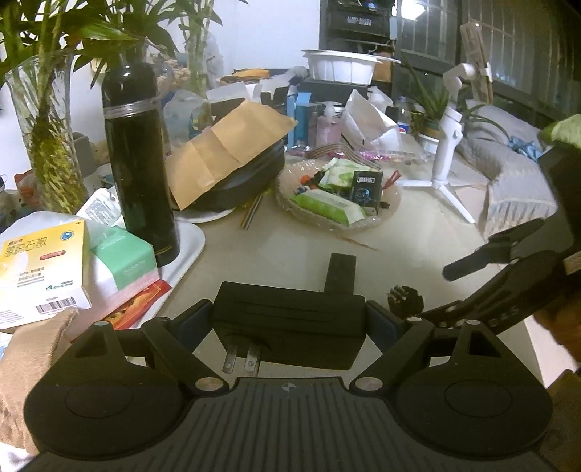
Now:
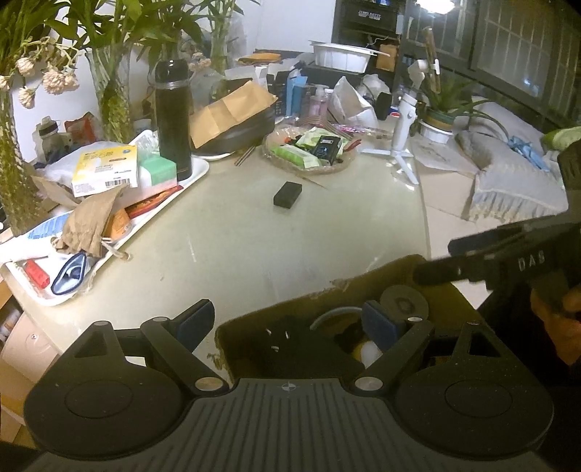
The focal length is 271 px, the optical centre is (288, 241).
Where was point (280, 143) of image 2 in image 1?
[297, 186]
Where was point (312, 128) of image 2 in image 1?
[331, 159]
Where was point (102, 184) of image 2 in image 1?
[32, 310]
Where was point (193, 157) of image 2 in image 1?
[178, 221]
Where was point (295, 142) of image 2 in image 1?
[317, 183]
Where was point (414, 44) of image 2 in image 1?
[401, 51]
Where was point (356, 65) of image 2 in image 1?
[361, 75]
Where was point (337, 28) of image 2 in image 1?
[323, 39]
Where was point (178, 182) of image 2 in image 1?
[160, 271]
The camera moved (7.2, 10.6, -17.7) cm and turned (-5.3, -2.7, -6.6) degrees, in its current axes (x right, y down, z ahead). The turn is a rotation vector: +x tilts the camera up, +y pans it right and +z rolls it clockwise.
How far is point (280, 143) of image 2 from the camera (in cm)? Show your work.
Same point in image 1: (297, 186)
Lens distortion: small
Corrected for the turn = (297, 186) rotated by (5.3, 2.7, 6.6) degrees = (318, 161)
Disparity in x = 318 - 280 = 38 px
Pixels from centre = 318 - 288 = 30 px
Depth = (focal length · move right - pixels from centre · move ahead) / disparity = (271 · 7.2 - 30 · (-17.7)) / 38 = (1951.2 - (-531)) / 38 = 2482.2 / 38 = 65.3 cm
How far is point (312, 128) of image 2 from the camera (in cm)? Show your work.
Same point in image 1: (331, 159)
Lens distortion: too large to triangulate
Depth ≈ 70.0 cm
